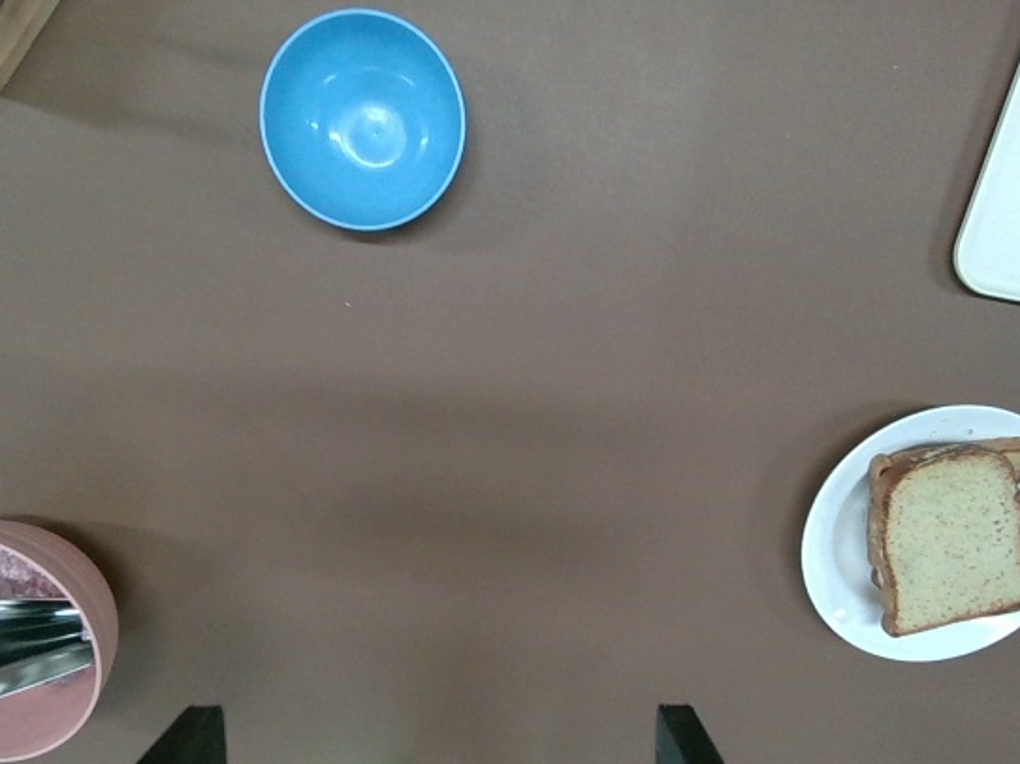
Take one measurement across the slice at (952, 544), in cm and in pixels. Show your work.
Physical size ≈ 14.0 cm
Edges: (945, 445), (958, 620)
Size in the image = √((958 − 945)² + (620 − 445)²) = 175 px
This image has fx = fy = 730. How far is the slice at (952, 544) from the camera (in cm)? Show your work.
Depth = focal length × physical size ÷ size in the image = 730 × 14.0 ÷ 175 = 58.4 cm
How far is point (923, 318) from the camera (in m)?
0.564
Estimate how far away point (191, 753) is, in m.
0.133
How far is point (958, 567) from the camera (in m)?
0.556
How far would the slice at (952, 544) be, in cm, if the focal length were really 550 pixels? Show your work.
Depth = focal length × physical size ÷ size in the image = 550 × 14.0 ÷ 175 = 44.0 cm
